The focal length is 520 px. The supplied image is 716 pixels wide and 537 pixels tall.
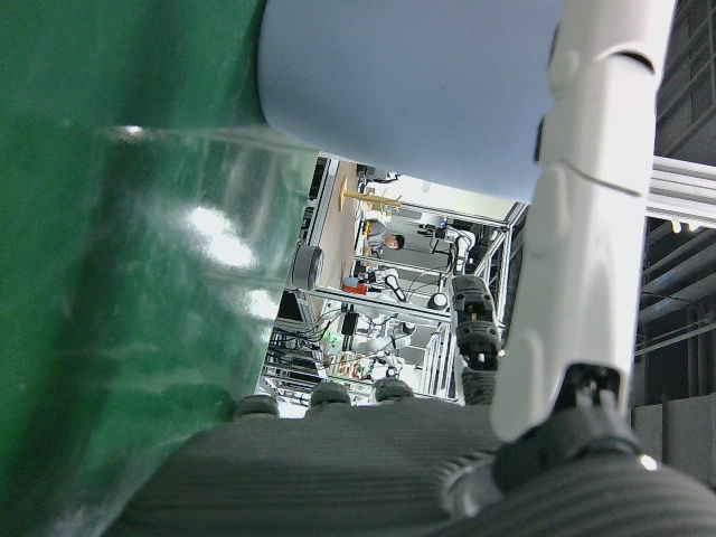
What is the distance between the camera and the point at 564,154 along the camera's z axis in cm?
8.8

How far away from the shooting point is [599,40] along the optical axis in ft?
0.288

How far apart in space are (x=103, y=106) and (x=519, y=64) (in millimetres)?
125

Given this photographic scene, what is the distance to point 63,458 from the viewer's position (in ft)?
0.363

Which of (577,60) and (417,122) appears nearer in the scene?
(577,60)

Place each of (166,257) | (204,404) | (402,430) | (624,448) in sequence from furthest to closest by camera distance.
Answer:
(204,404)
(166,257)
(402,430)
(624,448)

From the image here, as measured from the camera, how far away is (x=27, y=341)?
9.4 centimetres

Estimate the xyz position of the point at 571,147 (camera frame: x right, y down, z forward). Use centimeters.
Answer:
(3.5, -2.1, 8.7)

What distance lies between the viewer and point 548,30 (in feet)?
0.538

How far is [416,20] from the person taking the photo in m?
0.166

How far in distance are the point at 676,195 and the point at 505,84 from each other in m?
0.484

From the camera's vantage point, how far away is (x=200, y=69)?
0.456 feet

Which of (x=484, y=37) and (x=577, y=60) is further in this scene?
(x=484, y=37)

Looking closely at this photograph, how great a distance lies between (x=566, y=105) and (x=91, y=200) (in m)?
0.092

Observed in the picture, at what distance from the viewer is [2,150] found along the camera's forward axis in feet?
0.263

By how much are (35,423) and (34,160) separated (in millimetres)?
50

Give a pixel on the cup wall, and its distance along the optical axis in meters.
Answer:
(425, 79), 0.172 meters

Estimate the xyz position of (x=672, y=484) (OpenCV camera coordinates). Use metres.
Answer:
(0.045, 0.031, 0.075)
